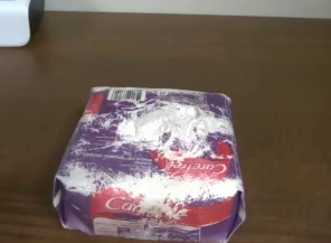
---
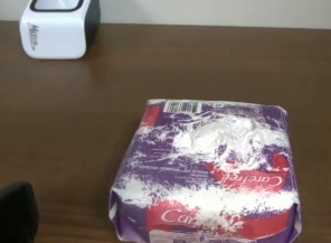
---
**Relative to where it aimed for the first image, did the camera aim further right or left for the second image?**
left

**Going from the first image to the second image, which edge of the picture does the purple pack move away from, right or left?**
left

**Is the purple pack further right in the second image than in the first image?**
yes

